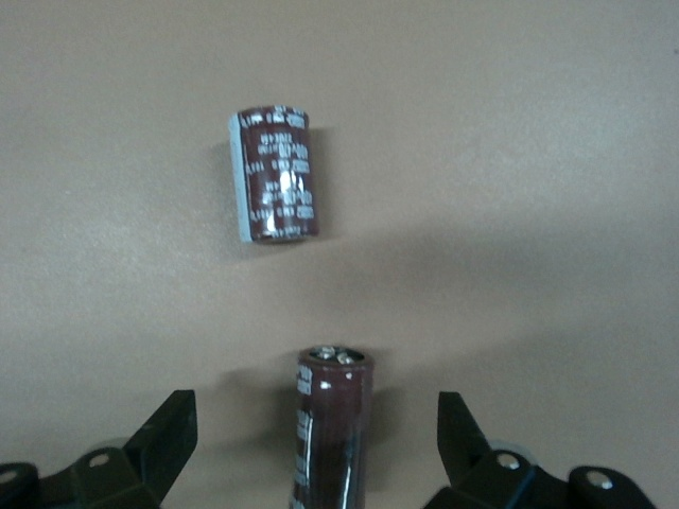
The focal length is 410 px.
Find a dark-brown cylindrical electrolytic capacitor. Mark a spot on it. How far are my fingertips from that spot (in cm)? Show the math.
Where the fingertips would meet: at (317, 414), depth ~ 16.4 cm
Dark-brown cylindrical electrolytic capacitor: at (333, 373), depth ~ 14.5 cm
Ahead = object depth - fingertip depth = 14.5 - 16.4 = -1.9 cm
Right of the fingertips ~ 0.7 cm
Down from the fingertips ~ -2.2 cm
Distance = sqrt(ahead**2 + right**2 + down**2) = sqrt((-1.9)**2 + 0.7**2 + (-2.2)**2) = 3.0 cm
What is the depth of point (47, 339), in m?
0.17
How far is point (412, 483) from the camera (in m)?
0.17
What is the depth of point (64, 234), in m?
0.17
